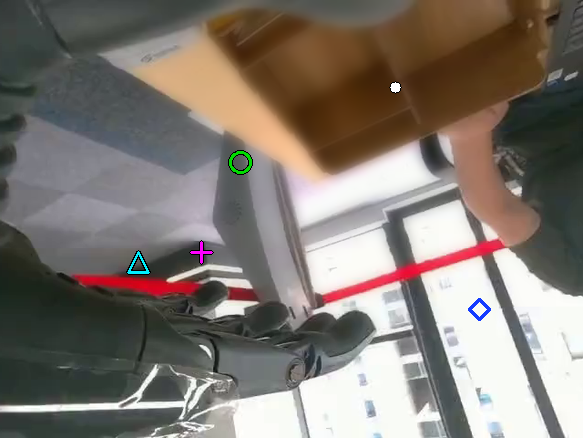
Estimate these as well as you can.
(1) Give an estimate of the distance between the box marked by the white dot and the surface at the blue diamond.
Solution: That's roughly 3.36 meters.
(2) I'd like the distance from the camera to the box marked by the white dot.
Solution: It's about 0.34 meters away.
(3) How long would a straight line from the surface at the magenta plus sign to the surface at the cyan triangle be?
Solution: 0.62 meters
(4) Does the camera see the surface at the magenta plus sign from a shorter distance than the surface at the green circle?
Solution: No.
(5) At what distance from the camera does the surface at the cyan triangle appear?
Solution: Around 3.45 meters.
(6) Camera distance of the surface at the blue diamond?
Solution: 3.26 meters, roughly.
